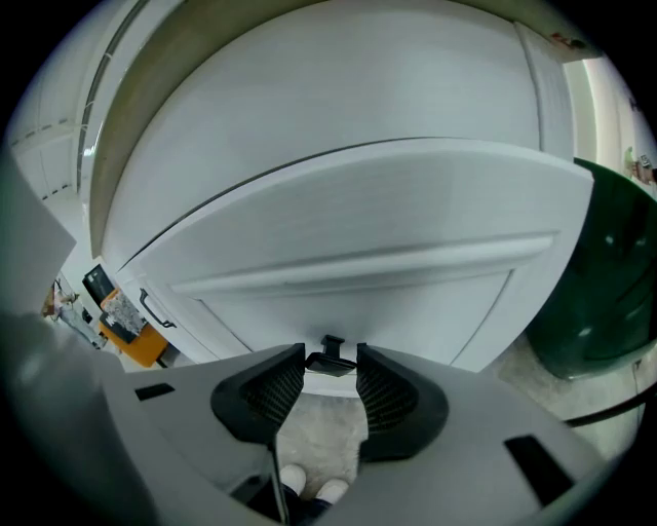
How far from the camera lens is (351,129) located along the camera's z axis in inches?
2.24

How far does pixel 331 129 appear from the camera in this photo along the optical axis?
0.190 feet

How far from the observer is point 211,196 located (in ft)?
0.278

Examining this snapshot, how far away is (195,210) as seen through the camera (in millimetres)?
92

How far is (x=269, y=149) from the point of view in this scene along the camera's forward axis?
6.6 centimetres

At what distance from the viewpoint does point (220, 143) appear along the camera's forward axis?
2.51 inches
